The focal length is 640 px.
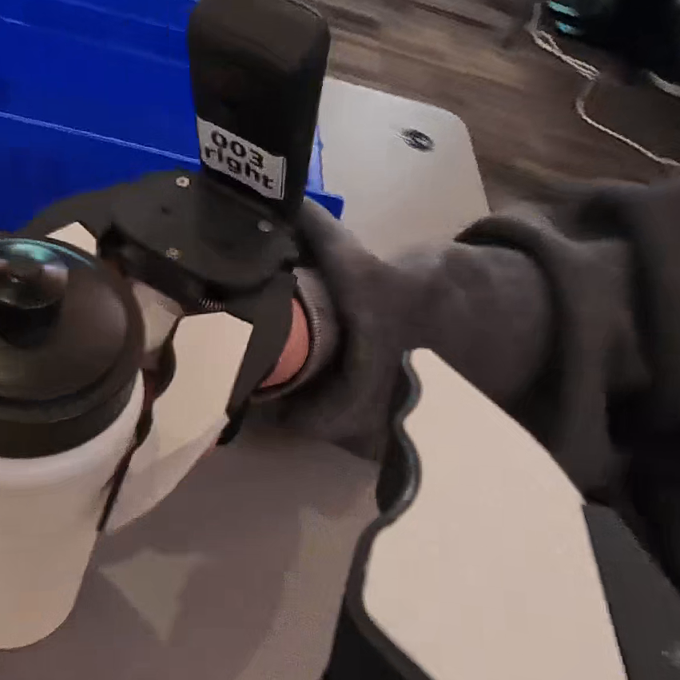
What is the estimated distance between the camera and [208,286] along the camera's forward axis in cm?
24.6

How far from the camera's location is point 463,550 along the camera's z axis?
8.3cm

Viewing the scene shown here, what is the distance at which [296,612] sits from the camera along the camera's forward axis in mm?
349

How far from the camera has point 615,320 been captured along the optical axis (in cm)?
47.1

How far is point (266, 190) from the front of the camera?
0.268 metres

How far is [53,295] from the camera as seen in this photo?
143mm

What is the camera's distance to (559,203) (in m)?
0.553

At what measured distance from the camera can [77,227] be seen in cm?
23.9
